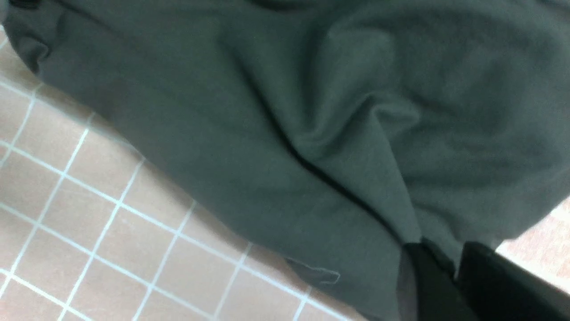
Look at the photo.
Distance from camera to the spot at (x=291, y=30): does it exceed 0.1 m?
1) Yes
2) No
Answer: 1
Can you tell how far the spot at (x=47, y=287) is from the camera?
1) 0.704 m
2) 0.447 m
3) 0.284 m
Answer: 3
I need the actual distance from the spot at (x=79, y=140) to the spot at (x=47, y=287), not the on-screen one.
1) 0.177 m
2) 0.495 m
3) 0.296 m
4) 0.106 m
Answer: 4
